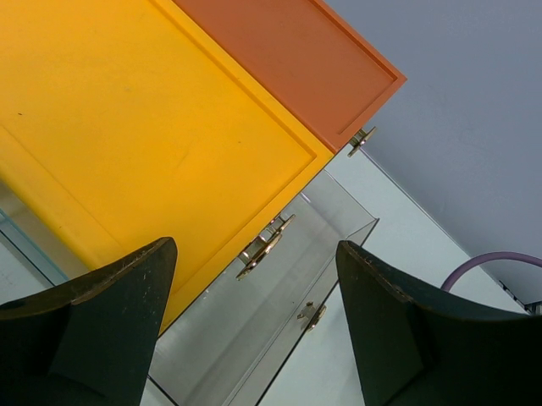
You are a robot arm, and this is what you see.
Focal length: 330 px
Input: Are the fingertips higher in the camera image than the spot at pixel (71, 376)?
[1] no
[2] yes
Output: 2
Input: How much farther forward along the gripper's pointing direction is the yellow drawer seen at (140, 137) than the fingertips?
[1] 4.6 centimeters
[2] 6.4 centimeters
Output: 2
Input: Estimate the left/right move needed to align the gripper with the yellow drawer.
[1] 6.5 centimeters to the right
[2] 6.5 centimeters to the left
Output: 2
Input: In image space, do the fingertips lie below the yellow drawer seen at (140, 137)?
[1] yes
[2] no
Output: 1
